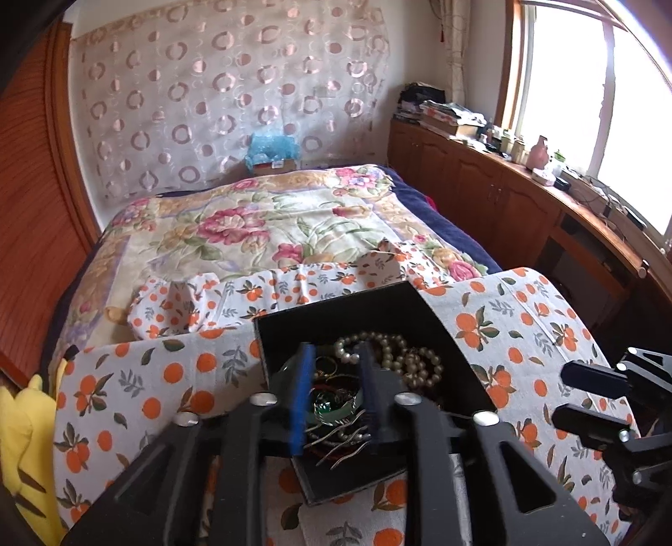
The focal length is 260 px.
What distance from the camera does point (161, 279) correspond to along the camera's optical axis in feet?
2.03

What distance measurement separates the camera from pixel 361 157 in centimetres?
192.2

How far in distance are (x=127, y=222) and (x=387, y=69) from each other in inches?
78.65

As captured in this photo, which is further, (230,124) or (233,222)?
(230,124)

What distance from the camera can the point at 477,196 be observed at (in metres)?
1.28

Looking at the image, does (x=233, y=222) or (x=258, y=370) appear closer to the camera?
(x=258, y=370)

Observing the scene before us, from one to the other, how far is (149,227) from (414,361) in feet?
3.65

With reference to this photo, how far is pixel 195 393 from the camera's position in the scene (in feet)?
0.59

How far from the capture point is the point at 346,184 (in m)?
1.17

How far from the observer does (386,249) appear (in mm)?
709

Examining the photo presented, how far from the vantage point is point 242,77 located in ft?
4.02

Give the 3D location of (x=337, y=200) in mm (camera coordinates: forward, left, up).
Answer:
(1047, -6, 358)

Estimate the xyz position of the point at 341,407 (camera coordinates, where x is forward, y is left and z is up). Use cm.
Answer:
(16.8, -0.4, -8.5)

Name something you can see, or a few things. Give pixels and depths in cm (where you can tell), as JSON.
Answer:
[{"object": "black open box", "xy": [424, 313], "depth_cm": 19.2}, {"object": "pearl strand", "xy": [403, 357]}, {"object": "yellow plush toy", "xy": [21, 424]}, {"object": "floral bed", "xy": [269, 223], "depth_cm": 89.7}, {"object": "green-stone pendant", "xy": [326, 405], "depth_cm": 16.6}]

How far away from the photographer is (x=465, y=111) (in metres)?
1.23

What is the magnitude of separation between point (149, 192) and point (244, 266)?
150.9cm

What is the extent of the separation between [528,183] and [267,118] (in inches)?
66.75

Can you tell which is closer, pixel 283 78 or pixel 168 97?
pixel 168 97
